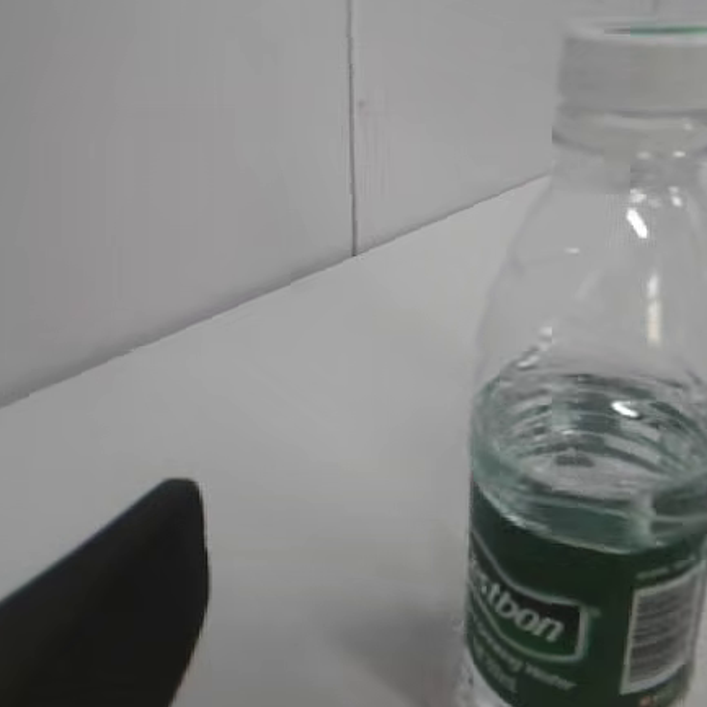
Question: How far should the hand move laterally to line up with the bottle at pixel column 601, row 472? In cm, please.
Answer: right 2.9

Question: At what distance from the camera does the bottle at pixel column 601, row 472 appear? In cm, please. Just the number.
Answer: 16.5

